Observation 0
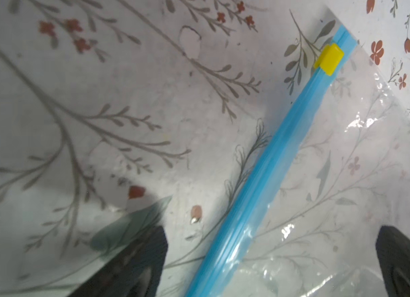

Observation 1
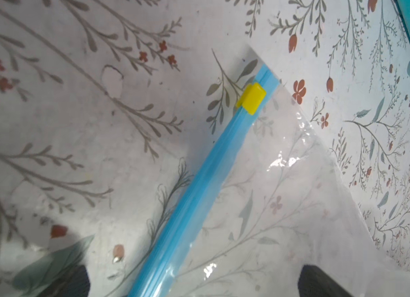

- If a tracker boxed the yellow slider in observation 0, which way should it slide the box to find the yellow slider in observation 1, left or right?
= left
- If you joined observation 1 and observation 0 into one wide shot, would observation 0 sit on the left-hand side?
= yes
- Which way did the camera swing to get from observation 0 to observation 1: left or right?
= right
